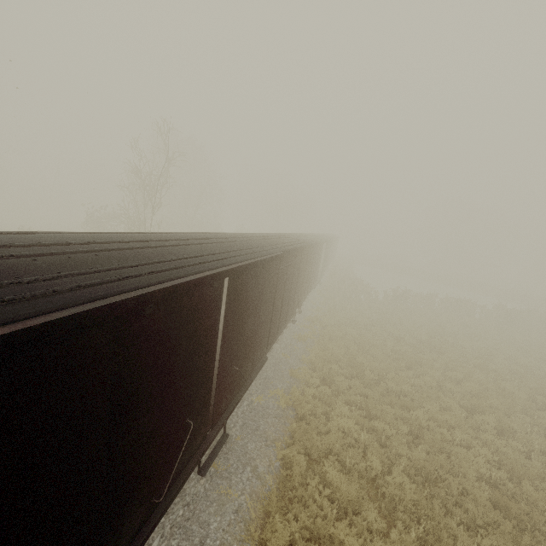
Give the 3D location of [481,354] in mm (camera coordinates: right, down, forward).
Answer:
(12219, 4773, 15992)

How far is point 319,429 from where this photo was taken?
8.62 meters

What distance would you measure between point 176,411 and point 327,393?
7.59 m

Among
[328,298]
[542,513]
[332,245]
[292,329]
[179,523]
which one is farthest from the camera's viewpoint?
[332,245]

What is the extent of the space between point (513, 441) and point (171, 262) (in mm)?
11934

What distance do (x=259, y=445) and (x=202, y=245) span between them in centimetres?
551

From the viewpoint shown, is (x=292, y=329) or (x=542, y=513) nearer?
(x=542, y=513)

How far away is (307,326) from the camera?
1609cm

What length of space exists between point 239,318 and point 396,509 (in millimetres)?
5980

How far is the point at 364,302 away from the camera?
24250 millimetres

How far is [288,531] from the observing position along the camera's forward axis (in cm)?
544

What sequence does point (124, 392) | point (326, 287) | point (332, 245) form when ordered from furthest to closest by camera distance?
point (332, 245) → point (326, 287) → point (124, 392)

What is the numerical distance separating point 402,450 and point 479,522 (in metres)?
2.12

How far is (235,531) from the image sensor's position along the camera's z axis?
5.25 meters

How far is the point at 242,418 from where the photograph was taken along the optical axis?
8039 mm

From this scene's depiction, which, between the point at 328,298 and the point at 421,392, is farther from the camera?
the point at 328,298

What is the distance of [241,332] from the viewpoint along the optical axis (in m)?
6.29

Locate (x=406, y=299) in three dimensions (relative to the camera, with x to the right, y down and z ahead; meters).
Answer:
(13.37, 2.60, 27.33)

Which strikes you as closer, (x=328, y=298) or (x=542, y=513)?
(x=542, y=513)
